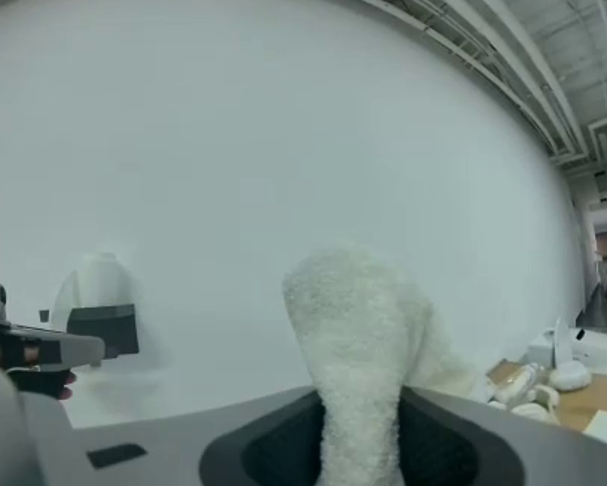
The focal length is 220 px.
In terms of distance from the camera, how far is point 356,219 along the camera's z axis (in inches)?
23.95

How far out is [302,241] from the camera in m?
0.55

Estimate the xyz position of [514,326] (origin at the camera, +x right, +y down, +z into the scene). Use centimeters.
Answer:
(107.3, 41.0, 77.9)

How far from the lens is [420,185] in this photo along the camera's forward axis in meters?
0.72

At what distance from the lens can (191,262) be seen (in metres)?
0.47

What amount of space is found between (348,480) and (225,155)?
23.74 inches

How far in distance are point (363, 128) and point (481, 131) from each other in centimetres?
93.0

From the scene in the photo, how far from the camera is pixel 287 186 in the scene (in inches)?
22.40

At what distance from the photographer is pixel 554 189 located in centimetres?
150.3

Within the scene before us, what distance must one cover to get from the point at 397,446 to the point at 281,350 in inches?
17.43

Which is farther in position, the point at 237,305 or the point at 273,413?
the point at 237,305

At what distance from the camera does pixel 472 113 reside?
3.344ft

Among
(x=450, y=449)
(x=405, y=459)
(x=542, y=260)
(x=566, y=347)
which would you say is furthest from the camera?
(x=542, y=260)

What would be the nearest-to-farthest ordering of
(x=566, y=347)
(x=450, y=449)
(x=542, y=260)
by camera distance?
1. (x=450, y=449)
2. (x=566, y=347)
3. (x=542, y=260)

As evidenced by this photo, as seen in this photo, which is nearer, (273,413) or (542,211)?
(273,413)

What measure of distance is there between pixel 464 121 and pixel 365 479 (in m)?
1.45

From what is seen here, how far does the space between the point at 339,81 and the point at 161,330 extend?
88.0 centimetres

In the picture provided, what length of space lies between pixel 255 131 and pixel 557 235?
2573mm

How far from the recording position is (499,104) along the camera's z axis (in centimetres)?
127.0

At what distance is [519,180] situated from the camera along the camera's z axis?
3.629ft

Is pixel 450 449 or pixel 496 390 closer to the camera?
pixel 450 449

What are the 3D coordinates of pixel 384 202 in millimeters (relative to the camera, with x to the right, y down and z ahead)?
(241, -128, 652)

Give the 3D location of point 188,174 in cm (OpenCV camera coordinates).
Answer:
(-26.2, -15.6, 50.5)
